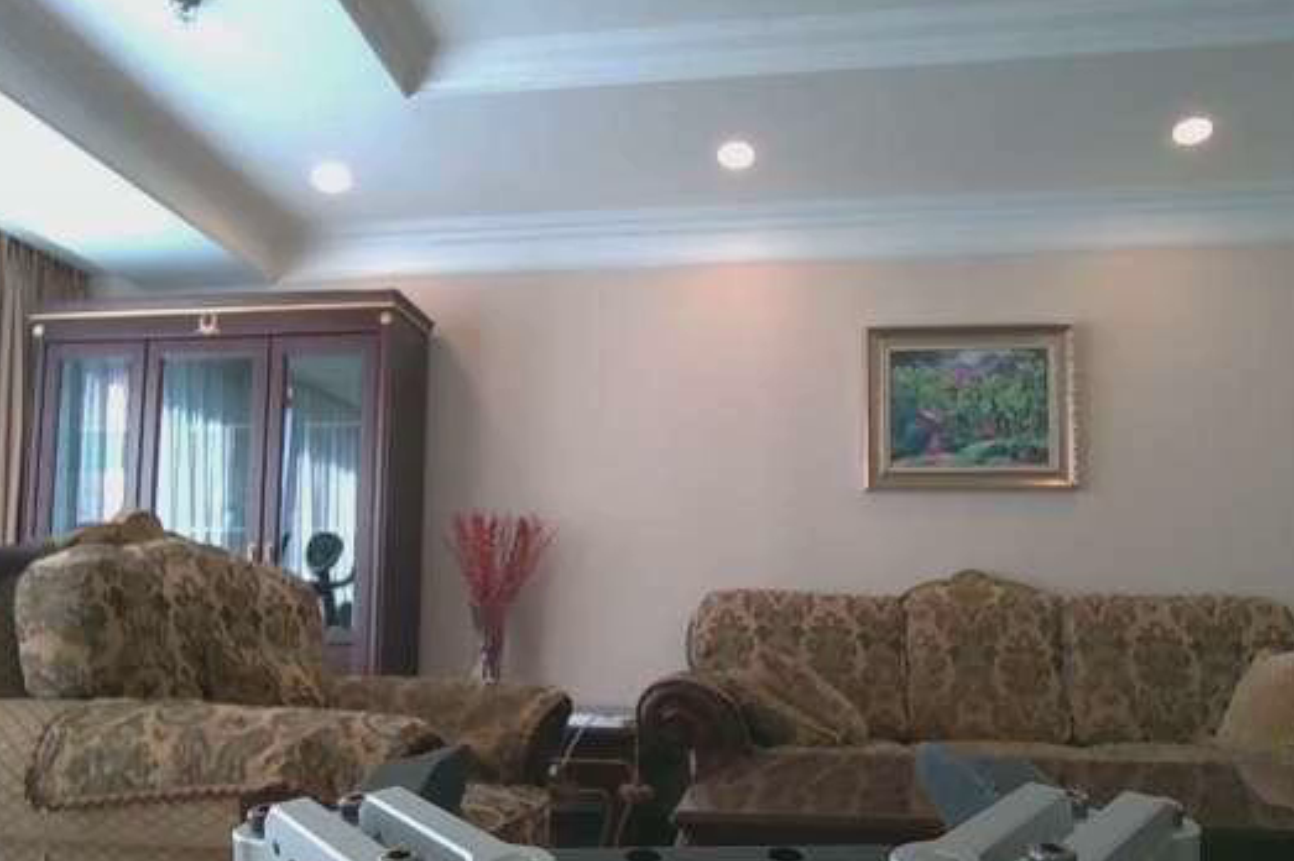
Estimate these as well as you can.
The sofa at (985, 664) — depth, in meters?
3.311 m
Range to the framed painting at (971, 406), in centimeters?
369.6 cm
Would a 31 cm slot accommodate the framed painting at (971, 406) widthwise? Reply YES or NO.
NO
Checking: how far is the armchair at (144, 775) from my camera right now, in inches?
57.7 in
